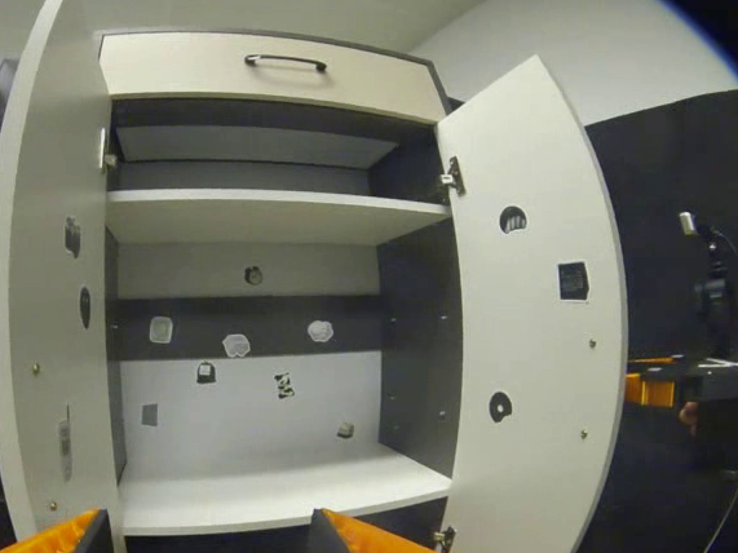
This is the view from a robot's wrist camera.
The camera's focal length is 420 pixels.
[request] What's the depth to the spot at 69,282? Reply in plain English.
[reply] The z-distance from the camera to the spot at 69,282 is 22.9 cm.
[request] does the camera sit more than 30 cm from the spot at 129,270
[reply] Yes.
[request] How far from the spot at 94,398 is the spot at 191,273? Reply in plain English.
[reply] A string stretched from the spot at 191,273 to the spot at 94,398 would measure 38.7 cm.
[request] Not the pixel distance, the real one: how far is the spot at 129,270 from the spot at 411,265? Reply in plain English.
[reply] The segment joining the spot at 129,270 and the spot at 411,265 has a length of 47.1 cm.
